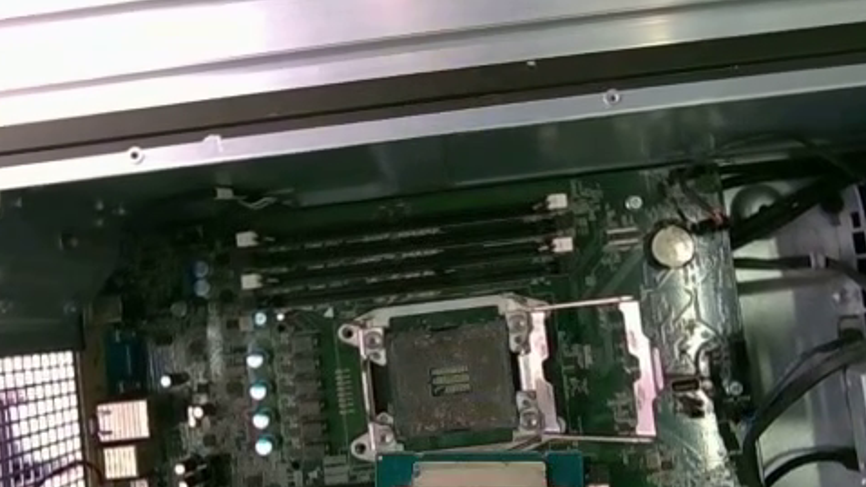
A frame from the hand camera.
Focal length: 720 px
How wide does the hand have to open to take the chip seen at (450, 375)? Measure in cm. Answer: roughly 5.9 centimetres
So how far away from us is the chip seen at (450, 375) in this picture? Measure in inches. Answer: 13.6 inches, roughly.
